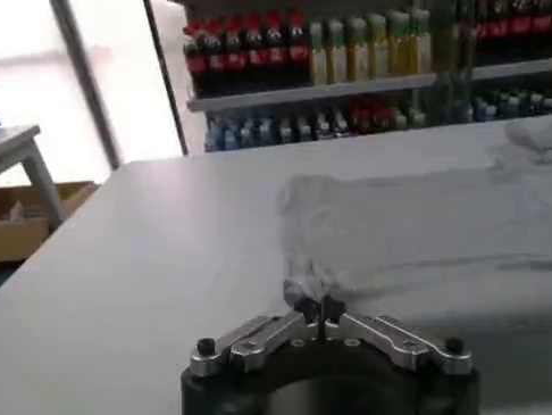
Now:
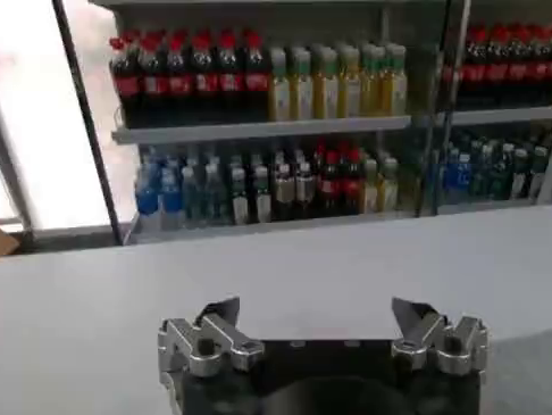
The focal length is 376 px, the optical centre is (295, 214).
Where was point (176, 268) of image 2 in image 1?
[232, 161]
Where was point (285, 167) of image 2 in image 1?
[325, 125]
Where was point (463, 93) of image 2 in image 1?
[487, 48]
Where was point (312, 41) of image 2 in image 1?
[347, 14]
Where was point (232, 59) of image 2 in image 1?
[277, 35]
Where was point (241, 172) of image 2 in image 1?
[288, 130]
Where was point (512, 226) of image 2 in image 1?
[456, 133]
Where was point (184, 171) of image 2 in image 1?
[242, 131]
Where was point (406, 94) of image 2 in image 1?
[431, 54]
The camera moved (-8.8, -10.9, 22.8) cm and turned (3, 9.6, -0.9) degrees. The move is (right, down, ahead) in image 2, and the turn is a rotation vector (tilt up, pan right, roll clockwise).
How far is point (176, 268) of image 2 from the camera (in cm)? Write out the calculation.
Match in image 1: (232, 161)
Lens distortion: small
Corrected for the turn = (232, 161) rotated by (-3, -9.6, 0.9) degrees = (166, 178)
Disparity in y = 178 − 268 = -90 px
Pixels from centre = 178 − 214 = -36 px
Depth = (focal length × move down − pixels from centre × move ahead) / disparity = (376 × (-10.9) − (-36) × 22.8) / (-90) = (-4098.4 − (-820.8)) / (-90) = -3277.6 / (-90) = 36.4 cm
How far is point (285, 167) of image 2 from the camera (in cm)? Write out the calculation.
Match in image 1: (325, 125)
Lens distortion: small
Corrected for the turn = (325, 125) rotated by (-3, -9.6, 0.9) degrees = (263, 146)
Disparity in x = 263 − 285 = -22 px
Pixels from centre = 263 − 295 = -32 px
Depth = (focal length × move right − pixels from centre × move ahead) / disparity = (376 × (-8.8) − (-32) × 22.8) / (-22) = (-3308.8 − (-729.6)) / (-22) = -2579.2 / (-22) = 117.2 cm
